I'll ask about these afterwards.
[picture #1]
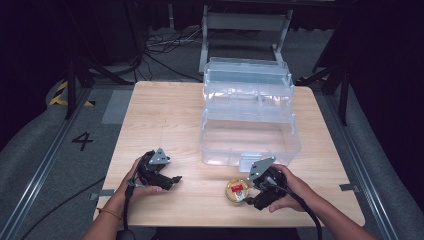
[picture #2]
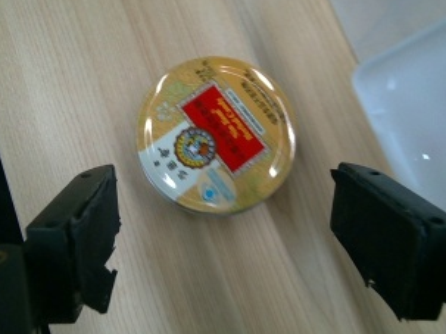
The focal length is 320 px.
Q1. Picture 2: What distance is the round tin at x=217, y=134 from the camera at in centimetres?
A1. 14 centimeters

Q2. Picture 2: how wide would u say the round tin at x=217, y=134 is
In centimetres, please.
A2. 7 centimeters

